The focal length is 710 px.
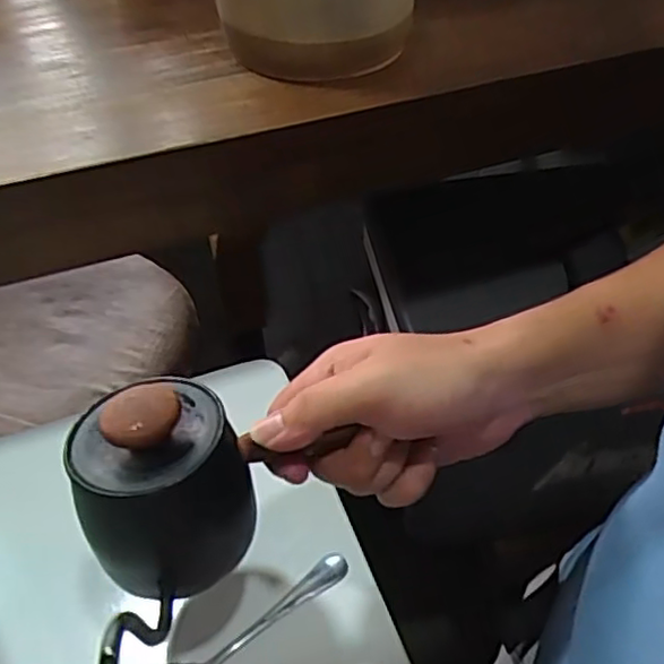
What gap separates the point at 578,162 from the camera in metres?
0.619

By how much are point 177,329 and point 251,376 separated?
0.998ft

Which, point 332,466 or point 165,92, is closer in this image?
point 332,466

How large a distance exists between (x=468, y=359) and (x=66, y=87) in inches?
13.87

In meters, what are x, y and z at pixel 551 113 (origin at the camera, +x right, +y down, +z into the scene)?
(0.176, -0.175, 0.548)

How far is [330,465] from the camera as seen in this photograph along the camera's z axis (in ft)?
1.096

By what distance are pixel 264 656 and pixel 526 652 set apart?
8.53 inches

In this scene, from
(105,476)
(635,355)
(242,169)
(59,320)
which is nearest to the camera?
(105,476)

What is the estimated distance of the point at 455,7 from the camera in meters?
0.568

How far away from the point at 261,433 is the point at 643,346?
0.190 m

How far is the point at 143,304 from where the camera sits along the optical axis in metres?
0.853

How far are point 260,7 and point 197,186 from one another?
0.165 meters

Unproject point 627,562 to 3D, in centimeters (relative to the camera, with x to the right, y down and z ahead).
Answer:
(12.0, 9.4, 28.6)

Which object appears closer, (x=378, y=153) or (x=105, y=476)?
(x=105, y=476)

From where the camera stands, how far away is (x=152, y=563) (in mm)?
327

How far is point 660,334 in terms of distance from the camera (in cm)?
34.0

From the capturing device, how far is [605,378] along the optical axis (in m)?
0.344

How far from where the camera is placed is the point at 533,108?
20.94 inches

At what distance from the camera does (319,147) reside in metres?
0.490

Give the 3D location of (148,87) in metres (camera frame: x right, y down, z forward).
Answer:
(-0.126, -0.169, 0.488)

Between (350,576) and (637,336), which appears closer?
(637,336)

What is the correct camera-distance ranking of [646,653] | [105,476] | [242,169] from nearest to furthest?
[646,653]
[105,476]
[242,169]

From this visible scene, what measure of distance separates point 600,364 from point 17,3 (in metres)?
0.558
